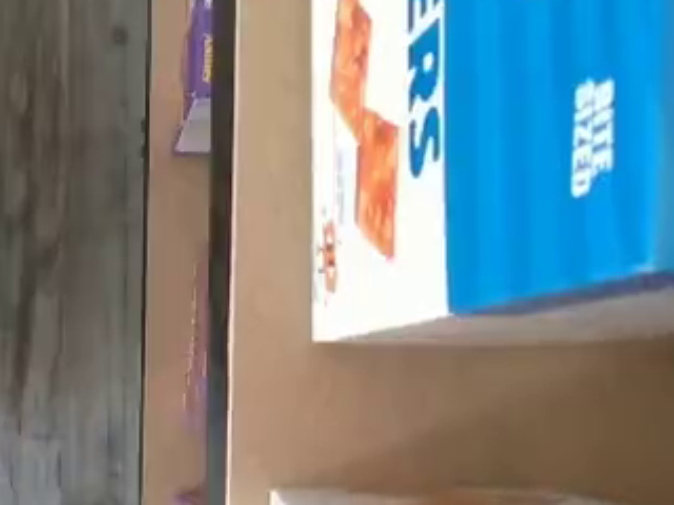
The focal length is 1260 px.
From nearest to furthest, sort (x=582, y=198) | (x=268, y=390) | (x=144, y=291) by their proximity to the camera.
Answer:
(x=582, y=198) < (x=268, y=390) < (x=144, y=291)

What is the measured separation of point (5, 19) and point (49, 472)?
1.228 ft

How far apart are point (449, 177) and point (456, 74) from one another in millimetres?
17

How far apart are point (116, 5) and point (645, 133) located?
3.229 feet

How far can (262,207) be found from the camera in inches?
13.32

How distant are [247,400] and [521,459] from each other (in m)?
0.08

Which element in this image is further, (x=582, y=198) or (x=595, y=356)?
(x=595, y=356)

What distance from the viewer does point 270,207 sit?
0.34 metres

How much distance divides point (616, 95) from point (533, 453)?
0.21m

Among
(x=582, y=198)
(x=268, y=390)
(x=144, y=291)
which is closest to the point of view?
(x=582, y=198)

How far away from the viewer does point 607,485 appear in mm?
346

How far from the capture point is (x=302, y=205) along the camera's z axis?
0.34 m

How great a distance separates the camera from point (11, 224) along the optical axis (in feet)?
3.40

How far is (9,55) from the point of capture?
1.05m

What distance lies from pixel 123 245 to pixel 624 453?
2.463 ft

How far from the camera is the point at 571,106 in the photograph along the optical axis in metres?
0.16

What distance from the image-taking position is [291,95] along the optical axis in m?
0.34

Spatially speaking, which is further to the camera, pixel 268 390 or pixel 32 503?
pixel 32 503

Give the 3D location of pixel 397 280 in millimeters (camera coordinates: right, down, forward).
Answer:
(11, 5, 242)

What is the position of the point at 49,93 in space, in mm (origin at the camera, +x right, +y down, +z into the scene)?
(-239, -132, 1054)

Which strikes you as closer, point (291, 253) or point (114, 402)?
point (291, 253)

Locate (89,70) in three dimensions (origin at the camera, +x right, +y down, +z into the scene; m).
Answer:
(-0.208, -0.153, 1.063)

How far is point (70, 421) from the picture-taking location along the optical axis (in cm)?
102.4
